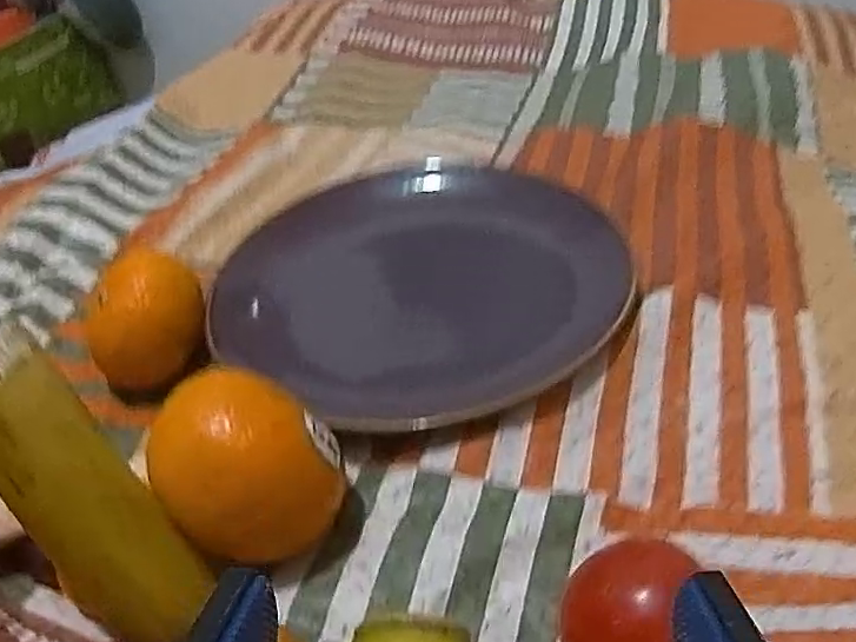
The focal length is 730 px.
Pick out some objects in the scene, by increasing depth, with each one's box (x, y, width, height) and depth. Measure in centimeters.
- orange fruit: [145, 365, 201, 200], 20.8 cm
- orange fruit: [84, 245, 120, 148], 29.0 cm
- gray plate: [207, 161, 428, 271], 33.4 cm

